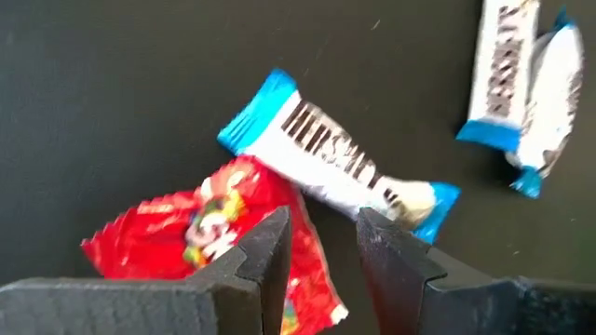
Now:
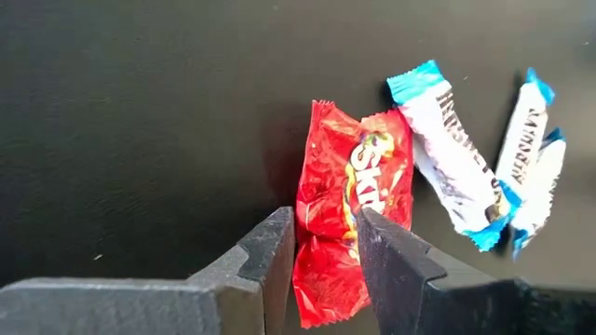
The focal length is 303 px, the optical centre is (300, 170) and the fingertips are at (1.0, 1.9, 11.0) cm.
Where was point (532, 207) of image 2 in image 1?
[541, 131]
